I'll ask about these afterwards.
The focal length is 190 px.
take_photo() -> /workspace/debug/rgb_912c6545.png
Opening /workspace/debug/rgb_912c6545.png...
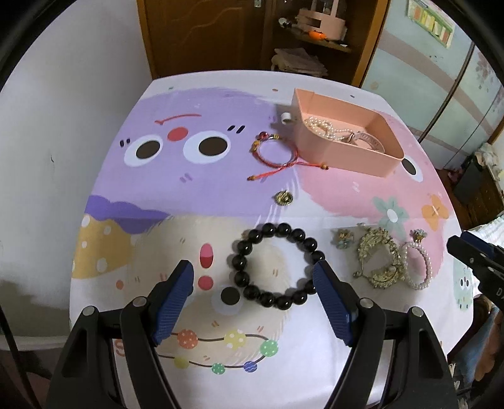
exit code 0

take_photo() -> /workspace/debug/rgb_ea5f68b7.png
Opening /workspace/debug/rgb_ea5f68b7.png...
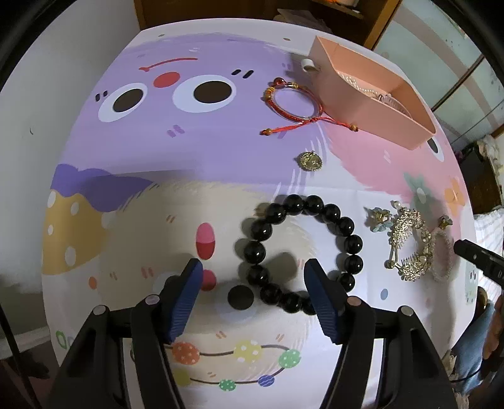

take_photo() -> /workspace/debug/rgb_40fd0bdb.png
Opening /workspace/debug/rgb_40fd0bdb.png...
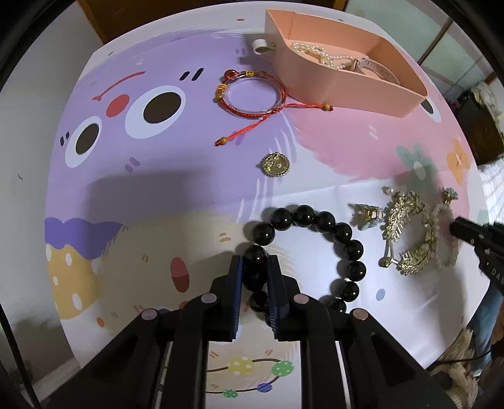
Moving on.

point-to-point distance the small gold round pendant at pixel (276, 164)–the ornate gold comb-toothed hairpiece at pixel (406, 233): 13.3 cm
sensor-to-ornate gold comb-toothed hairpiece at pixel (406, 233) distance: 13.3 cm
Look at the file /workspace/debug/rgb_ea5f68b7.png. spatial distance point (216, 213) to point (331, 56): 26.9 cm
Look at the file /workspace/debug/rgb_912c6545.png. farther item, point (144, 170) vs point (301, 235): point (144, 170)
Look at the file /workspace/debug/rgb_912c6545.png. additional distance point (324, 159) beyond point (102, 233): 4.8 cm
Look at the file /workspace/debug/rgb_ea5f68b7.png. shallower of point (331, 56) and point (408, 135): point (408, 135)
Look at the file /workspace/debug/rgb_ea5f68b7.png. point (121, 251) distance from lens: 12.1 cm
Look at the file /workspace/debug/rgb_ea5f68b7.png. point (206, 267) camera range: 12.7 cm
